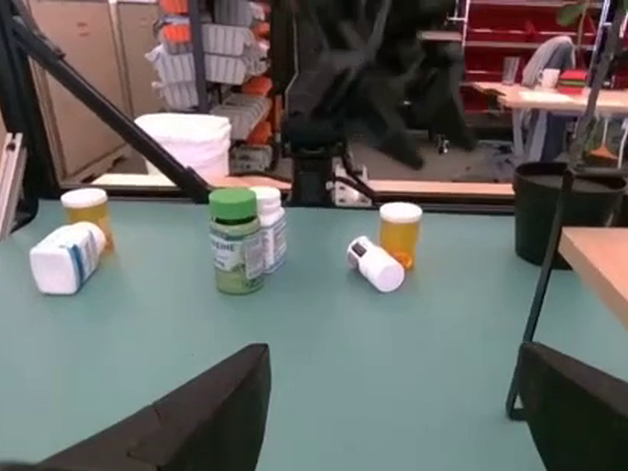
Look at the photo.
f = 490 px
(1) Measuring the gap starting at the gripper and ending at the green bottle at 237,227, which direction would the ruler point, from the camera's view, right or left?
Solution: Left.
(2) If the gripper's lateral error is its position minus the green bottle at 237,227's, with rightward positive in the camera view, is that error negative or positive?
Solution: Positive.
